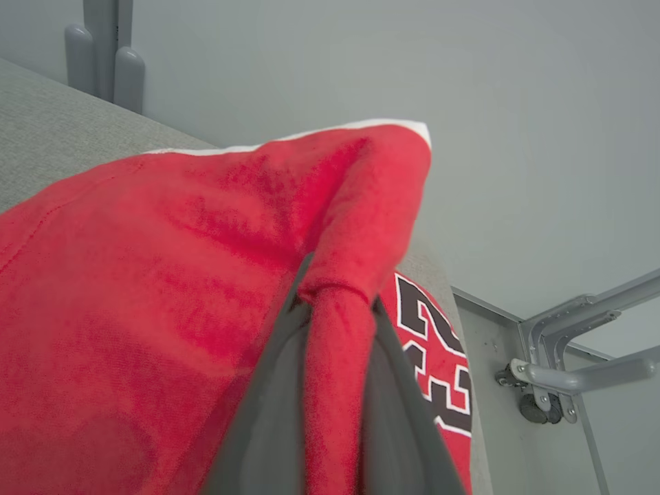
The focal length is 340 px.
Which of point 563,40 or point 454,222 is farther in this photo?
point 454,222

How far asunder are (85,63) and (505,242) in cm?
74.3

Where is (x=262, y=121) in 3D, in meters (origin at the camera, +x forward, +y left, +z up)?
(0.513, 0.102, 0.194)

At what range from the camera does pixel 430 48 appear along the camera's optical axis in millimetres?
406

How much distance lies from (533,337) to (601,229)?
0.334 metres

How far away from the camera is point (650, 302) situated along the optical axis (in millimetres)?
671

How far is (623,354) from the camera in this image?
84.6 centimetres

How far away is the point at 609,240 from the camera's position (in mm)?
589

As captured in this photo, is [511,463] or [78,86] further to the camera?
[511,463]

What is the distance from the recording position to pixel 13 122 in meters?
0.194

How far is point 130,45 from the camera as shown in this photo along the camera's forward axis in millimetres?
449

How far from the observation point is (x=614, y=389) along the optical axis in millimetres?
667

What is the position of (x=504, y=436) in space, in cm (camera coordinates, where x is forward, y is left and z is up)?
(66.9, -35.4, -38.5)

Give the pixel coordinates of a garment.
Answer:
(105,310)

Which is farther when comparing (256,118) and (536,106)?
(256,118)

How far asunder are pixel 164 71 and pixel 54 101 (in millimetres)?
298

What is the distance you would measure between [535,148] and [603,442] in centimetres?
62.2

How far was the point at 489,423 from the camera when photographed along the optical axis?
0.672 metres
